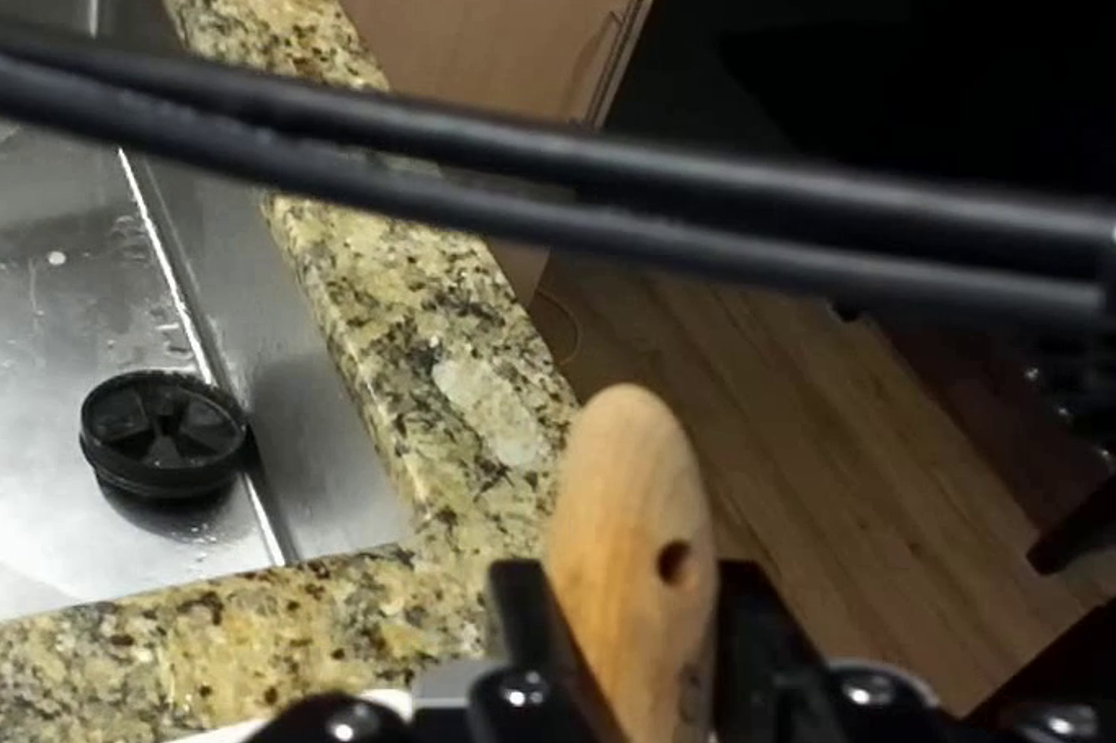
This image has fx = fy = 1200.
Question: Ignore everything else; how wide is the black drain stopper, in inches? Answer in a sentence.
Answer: A gripper closing on the black drain stopper needs an opening of about 3 inches.

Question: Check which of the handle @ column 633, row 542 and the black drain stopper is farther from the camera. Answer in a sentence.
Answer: Ranking the handle @ column 633, row 542 and the black drain stopper by depth, the farther comes out as the black drain stopper.

